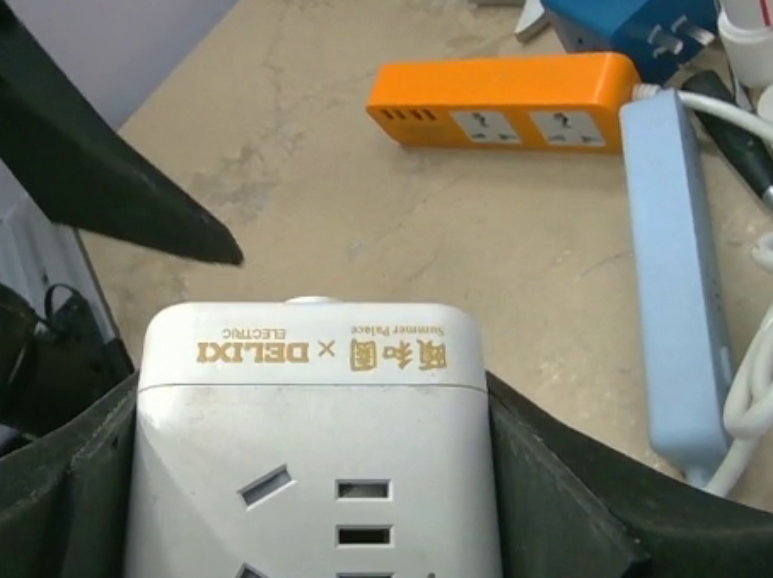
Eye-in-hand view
Find the true width of the orange block. Answer: About 54 mm.
Let me know the depth of the white DELIXI cube socket located at (314, 514). Answer: Depth: 107 mm.
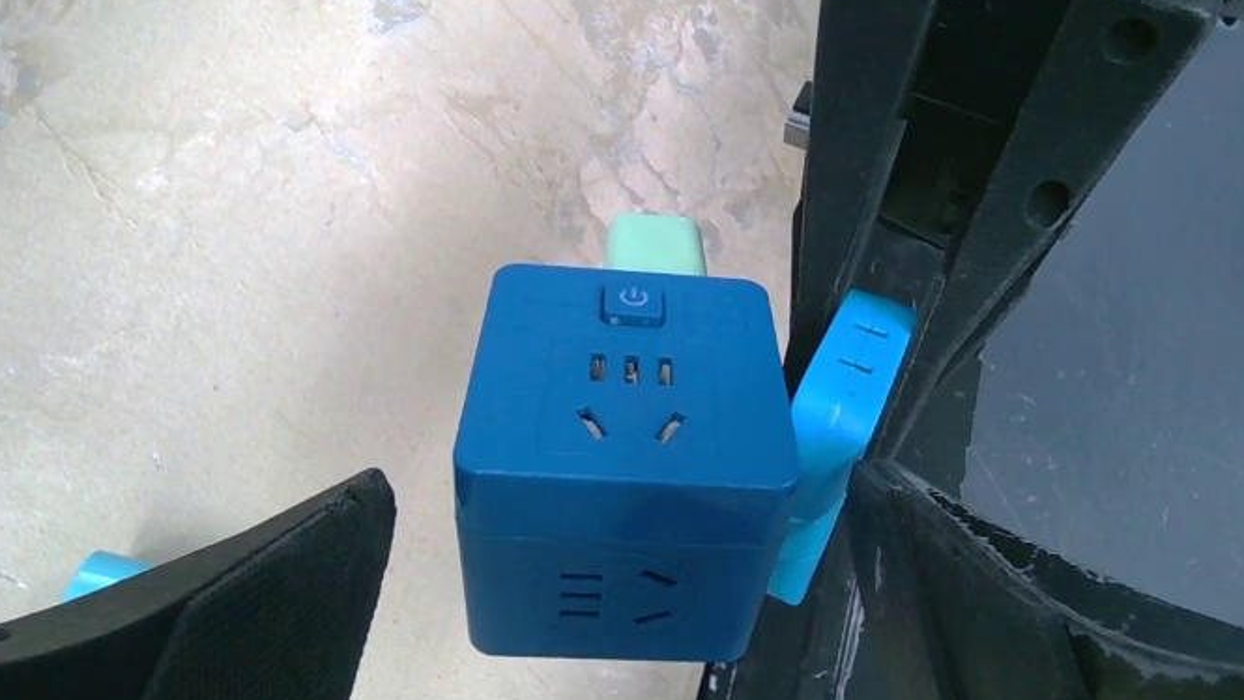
Find the true width of the blue cube socket. Answer: About 56 mm.
Let me know the depth of the blue cube socket. Answer: Depth: 131 mm.
